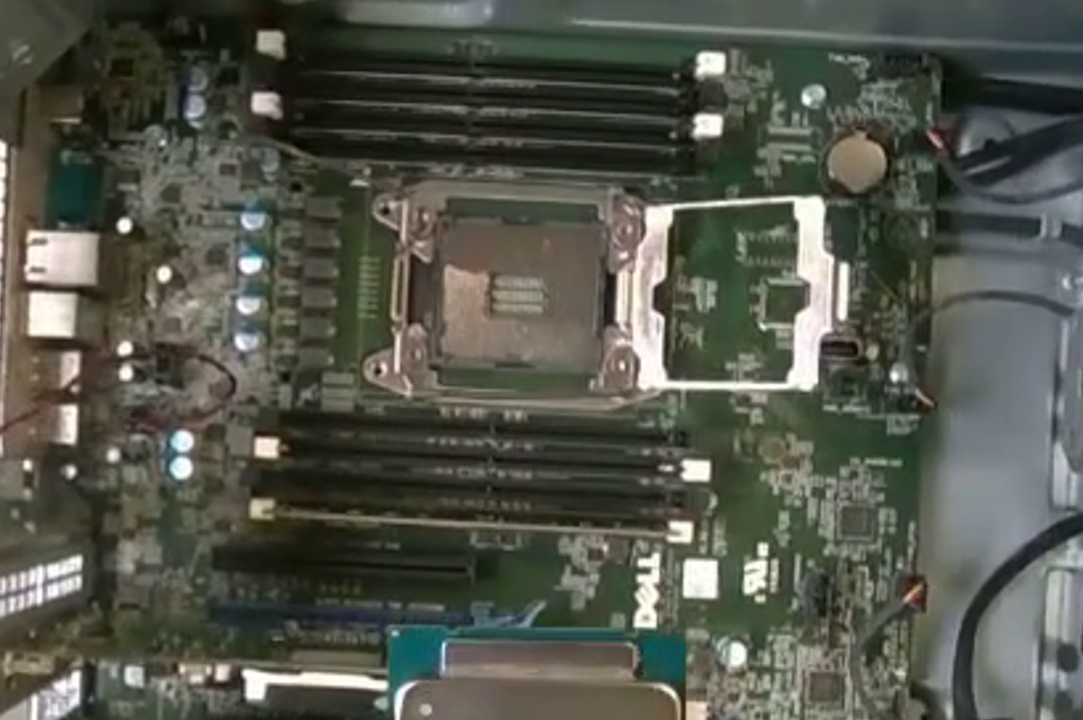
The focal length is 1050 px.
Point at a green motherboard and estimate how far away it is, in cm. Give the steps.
Pixel: (501, 329)
Edges: (85, 437), (916, 448)
Apparent span = √((916 - 85)² + (448 - 437)²) = 831 px
Real span ≈ 28.9 cm
Depth = focal length · real span / apparent span = 1050 · 28.9 / 831 = 36.5 cm
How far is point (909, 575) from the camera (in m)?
0.36
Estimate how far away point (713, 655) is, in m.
0.36
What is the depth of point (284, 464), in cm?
35.2
